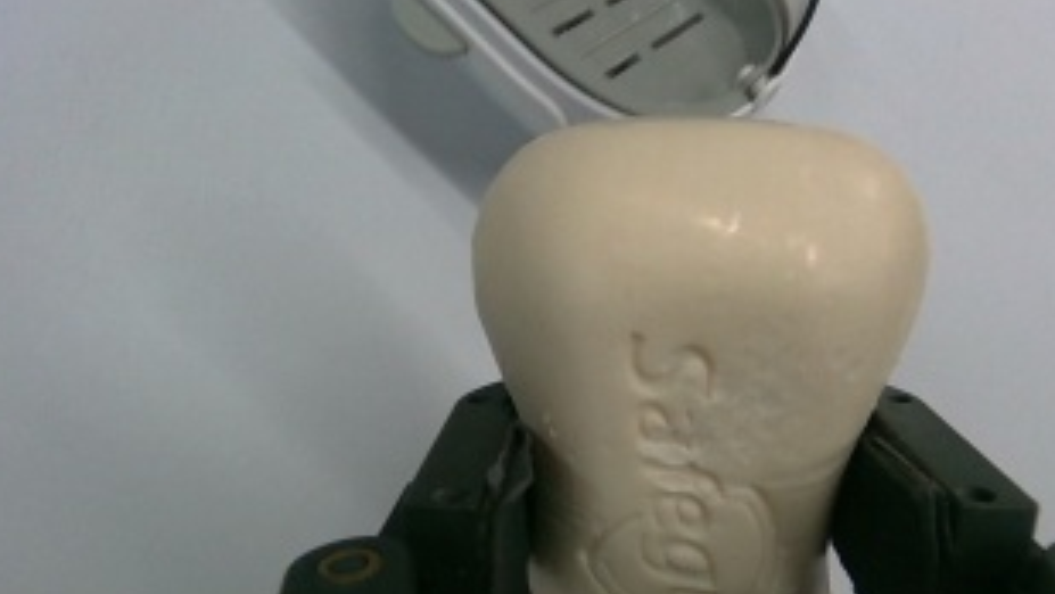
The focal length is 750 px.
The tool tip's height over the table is 9.3 cm.
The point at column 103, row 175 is 0.0 cm above the table.
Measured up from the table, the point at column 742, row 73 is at 5.3 cm.
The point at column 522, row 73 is 4.9 cm above the table.
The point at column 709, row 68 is 5.2 cm above the table.
